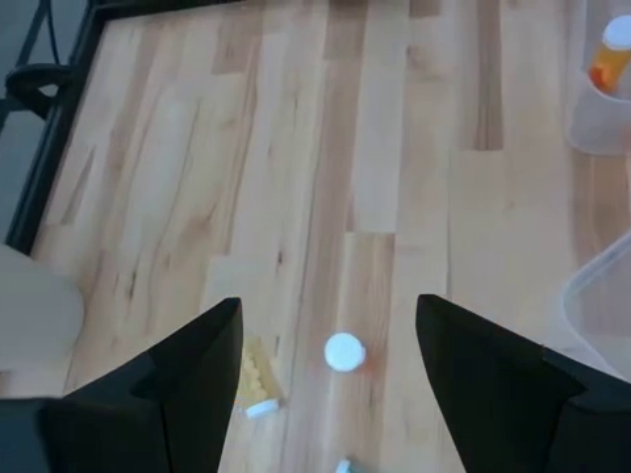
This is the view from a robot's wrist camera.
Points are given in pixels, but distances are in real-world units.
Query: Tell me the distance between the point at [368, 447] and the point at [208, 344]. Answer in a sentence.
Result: The straight-line distance between the point at [368, 447] and the point at [208, 344] is 29.8 centimetres.
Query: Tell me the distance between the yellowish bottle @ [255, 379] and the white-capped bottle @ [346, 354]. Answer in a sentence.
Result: The straight-line distance between the yellowish bottle @ [255, 379] and the white-capped bottle @ [346, 354] is 10.8 centimetres.
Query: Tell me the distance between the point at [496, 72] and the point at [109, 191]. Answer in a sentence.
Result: The straight-line distance between the point at [496, 72] and the point at [109, 191] is 42.0 centimetres.
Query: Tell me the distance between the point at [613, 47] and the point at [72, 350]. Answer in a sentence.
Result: The straight-line distance between the point at [613, 47] and the point at [72, 350] is 53.8 centimetres.
